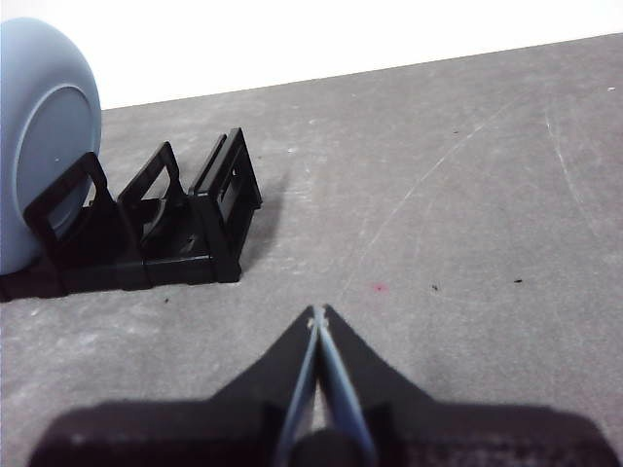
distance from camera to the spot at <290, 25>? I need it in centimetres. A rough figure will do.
Depth: 71 cm.
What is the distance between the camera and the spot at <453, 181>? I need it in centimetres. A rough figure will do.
Estimated at 40 cm.
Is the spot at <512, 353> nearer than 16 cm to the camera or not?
nope
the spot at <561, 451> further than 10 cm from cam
nope
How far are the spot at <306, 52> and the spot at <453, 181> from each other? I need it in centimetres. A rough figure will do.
Just about 44 cm.
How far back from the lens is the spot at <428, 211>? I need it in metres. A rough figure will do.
Roughly 0.37 m from the viewpoint.
